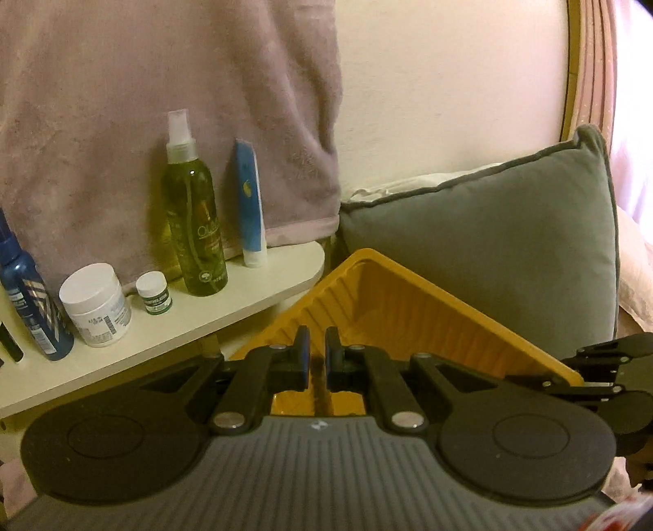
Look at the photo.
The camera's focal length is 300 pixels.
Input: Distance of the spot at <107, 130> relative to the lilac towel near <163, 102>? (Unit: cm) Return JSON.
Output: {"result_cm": 5.6}
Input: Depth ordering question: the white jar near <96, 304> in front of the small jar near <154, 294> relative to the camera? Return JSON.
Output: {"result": true}
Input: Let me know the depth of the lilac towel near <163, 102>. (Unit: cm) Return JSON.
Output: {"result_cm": 21.8}
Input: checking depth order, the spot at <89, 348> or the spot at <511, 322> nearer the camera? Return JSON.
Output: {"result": "spot at <89, 348>"}
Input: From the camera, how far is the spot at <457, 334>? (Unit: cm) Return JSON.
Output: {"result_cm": 24.7}
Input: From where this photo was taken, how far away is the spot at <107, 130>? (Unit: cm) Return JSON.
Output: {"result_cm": 19.6}
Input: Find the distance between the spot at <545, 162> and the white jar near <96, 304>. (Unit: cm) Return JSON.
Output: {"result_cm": 46.9}
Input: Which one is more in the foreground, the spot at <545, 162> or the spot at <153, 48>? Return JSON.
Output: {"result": "spot at <153, 48>"}
